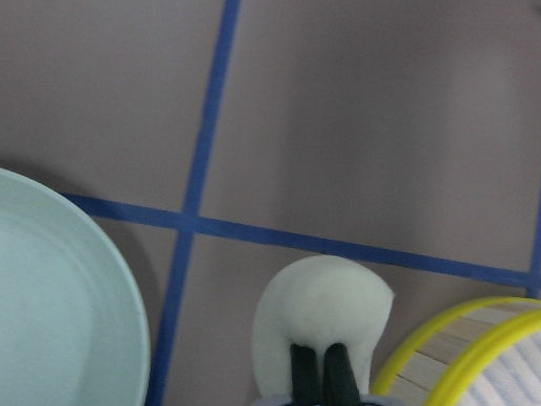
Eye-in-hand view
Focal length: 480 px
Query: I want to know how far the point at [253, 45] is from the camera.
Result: around 30.1 cm
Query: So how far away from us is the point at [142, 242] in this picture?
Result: around 27.8 cm
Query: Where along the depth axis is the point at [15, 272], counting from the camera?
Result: around 25.8 cm
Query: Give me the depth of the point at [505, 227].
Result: around 33.8 cm
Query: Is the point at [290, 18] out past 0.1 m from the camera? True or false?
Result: true
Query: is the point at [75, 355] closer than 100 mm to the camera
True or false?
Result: false
